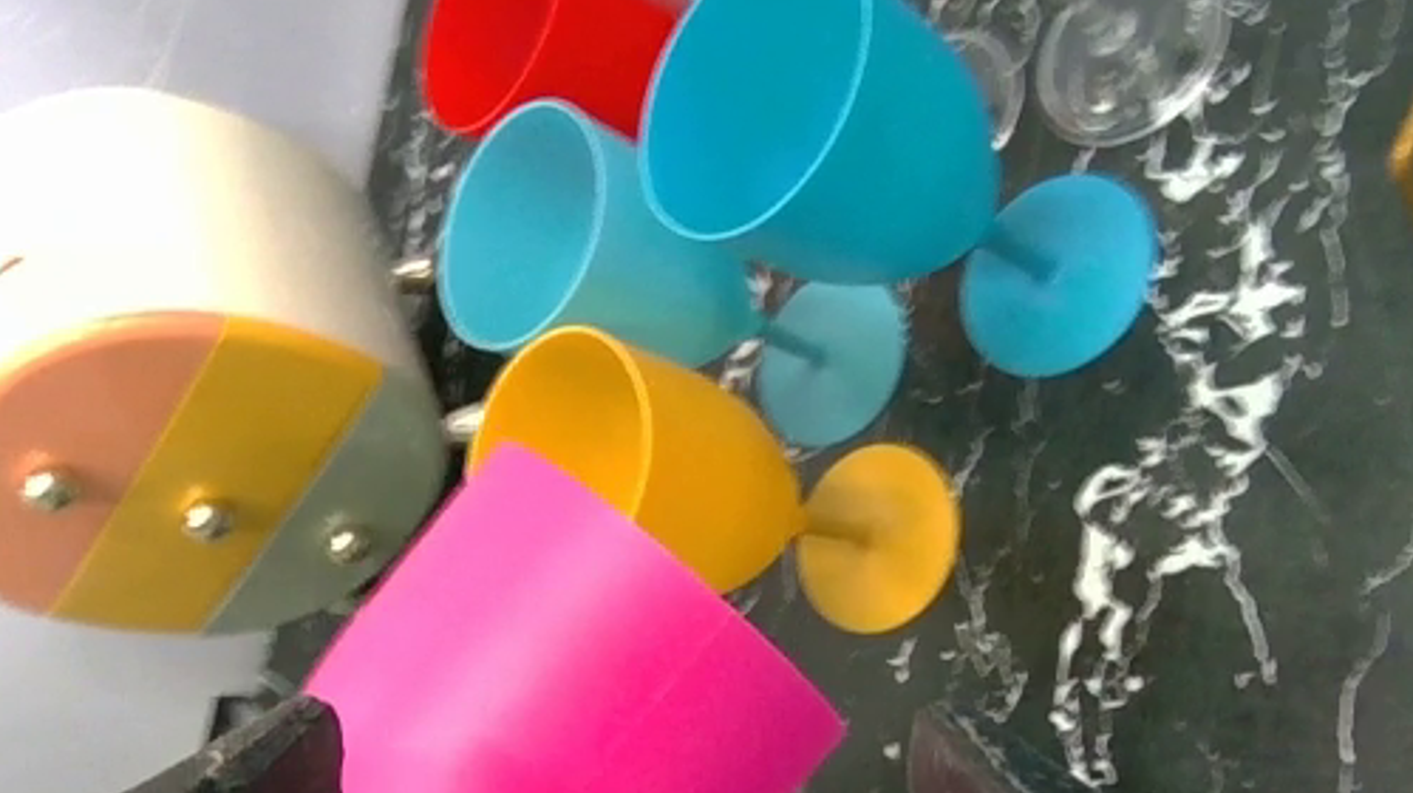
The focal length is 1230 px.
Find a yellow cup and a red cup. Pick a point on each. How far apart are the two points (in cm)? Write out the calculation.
Yellow cup: at (652, 437), depth ≈ 33.9 cm
Red cup: at (570, 63), depth ≈ 40.9 cm
Gap in the image plane ≈ 13.6 cm
Depth gap = 40.9 − 33.9 = 7.0 cm
Distance = √(gap in the image plane² + depth gap²) = √(13.6² + 7.0²) = 15.3 cm
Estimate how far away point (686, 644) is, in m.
0.189
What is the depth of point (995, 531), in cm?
44.8
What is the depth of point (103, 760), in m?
0.803
